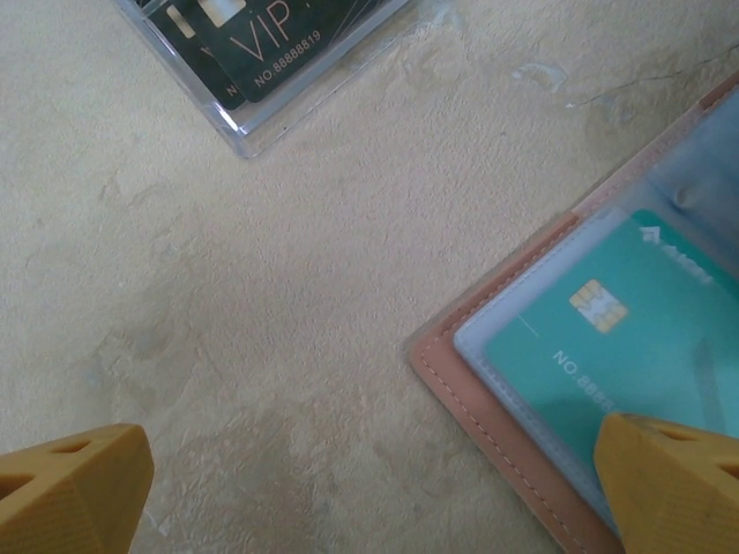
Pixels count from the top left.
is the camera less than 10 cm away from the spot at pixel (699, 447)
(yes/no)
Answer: Yes.
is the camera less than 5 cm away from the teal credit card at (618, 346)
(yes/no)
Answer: No.
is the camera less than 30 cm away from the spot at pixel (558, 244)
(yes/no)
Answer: Yes.
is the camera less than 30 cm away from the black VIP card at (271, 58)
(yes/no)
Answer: Yes.
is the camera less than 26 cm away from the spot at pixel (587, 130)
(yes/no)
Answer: Yes.
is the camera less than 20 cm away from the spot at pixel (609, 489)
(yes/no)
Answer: Yes.
